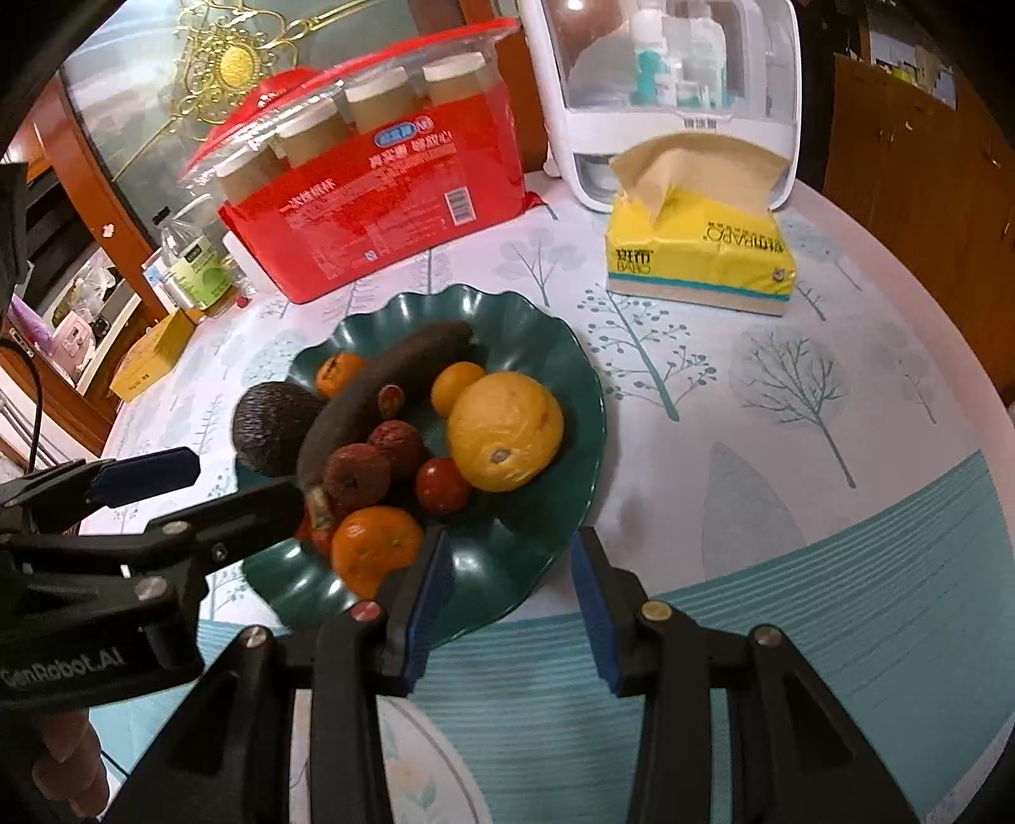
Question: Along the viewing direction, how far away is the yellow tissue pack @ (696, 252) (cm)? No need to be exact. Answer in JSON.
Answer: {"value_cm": 21}

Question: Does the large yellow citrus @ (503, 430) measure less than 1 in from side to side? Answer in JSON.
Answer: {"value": false}

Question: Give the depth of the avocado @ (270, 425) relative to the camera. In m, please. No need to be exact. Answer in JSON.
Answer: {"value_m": 0.19}

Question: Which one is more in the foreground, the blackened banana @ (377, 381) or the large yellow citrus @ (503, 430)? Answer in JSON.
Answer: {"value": "large yellow citrus"}

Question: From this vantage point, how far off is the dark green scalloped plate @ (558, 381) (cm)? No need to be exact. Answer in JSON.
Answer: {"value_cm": 20}

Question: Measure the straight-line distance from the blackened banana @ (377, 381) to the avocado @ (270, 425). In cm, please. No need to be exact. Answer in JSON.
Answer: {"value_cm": 7}

